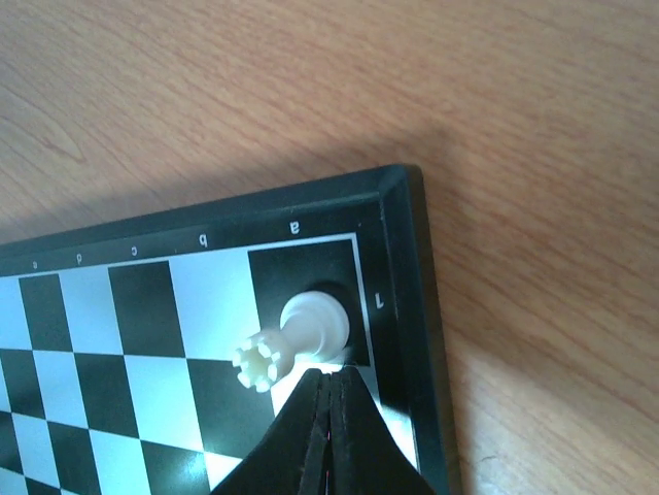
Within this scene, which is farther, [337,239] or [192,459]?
[192,459]

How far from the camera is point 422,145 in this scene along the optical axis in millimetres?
101

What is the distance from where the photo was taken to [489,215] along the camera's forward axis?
9.6 cm

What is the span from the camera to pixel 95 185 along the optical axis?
0.540 feet

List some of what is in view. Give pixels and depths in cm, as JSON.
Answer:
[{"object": "cream-white rook", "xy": [291, 338], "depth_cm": 8.5}, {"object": "chessboard", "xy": [134, 340], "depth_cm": 13.8}]

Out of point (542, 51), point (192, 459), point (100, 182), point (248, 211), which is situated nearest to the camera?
point (542, 51)

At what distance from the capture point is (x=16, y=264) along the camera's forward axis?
169mm

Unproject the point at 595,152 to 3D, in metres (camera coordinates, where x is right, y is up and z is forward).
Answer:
(0.056, 0.020, 0.084)

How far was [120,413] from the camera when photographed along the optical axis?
0.15 m

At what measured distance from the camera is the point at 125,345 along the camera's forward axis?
5.55 inches

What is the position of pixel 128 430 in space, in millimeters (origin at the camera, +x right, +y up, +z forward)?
(-74, -67, 147)

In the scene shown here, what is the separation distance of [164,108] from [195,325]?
0.251 ft

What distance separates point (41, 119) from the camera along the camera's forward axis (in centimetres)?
17.7

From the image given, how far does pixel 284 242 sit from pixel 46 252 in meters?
0.11

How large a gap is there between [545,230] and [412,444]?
0.06 meters

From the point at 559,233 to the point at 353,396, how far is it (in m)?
0.06

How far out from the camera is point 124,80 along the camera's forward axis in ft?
0.49

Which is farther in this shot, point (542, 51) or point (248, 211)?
point (248, 211)
